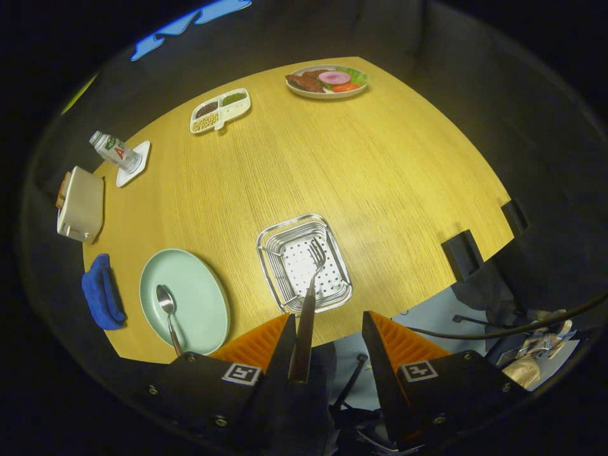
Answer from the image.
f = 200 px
The point at x=342, y=335 sits 23.2cm from the camera.
The straight-line distance between the point at x=323, y=294 and the point at x=398, y=297 is 10.2cm.
From the camera's viewpoint, the closer of the point at x=342, y=361 and the point at x=323, y=294 is the point at x=323, y=294.
The point at x=421, y=182 has a depth from the camera of 29.0cm.
The depth of the point at x=363, y=247 is 26.8cm.
Taking depth into account, the point at x=175, y=330 and the point at x=421, y=182 are 51.9cm apart.
